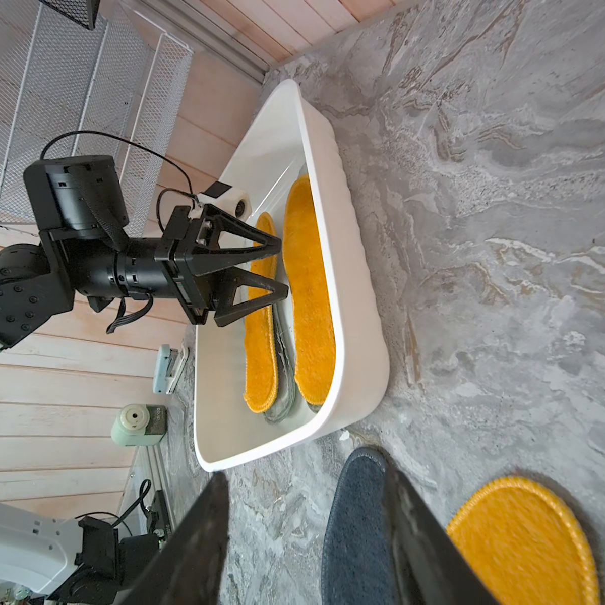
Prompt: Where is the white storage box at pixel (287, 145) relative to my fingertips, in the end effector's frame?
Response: left: 3 cm / up: 6 cm / forward: 40 cm

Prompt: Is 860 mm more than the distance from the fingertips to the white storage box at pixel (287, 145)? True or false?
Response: true

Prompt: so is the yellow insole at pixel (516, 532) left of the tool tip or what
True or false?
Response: false

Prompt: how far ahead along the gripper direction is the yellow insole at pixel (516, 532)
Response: 5 cm

